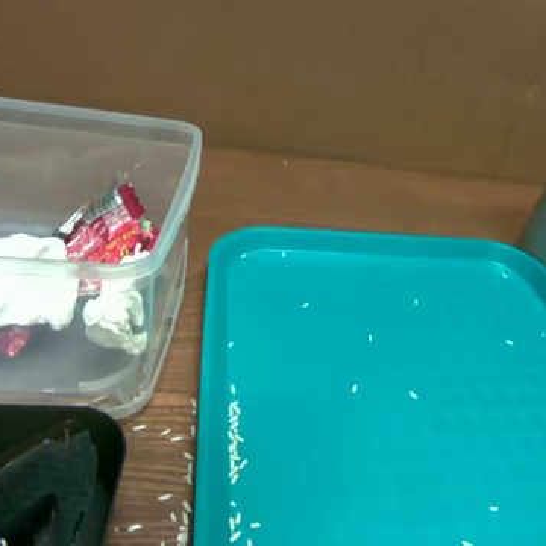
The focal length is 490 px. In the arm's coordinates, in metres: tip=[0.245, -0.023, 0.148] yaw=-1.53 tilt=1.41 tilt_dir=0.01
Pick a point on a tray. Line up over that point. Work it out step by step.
Tray: pixel (413, 457)
Going straight down, the gripper lands: below the picture
Offset right in the picture ≈ 0.078 m
Offset up in the picture ≈ 0.111 m
Picture right, in the arm's axes = (cos(yaw), sin(yaw)) = (cos(-1.53), sin(-1.53)) = (0.041, -0.999)
Picture up, in the arm's axes = (-sin(yaw), cos(yaw)) = (0.999, 0.041)
Move = offset right * picture right + offset up * picture up = 0.078 * (0.041, -0.999) + 0.111 * (0.999, 0.041) = (0.114, -0.073) m
New position = tip + move = (0.245, -0.023) + (0.114, -0.073) = (0.359, -0.096) m
Distance to move = sqrt(0.114^2 + (-0.073)^2) = 0.135 m
Lined up before the move (within 0.02 m)? 0.135 >= 0.02, so no
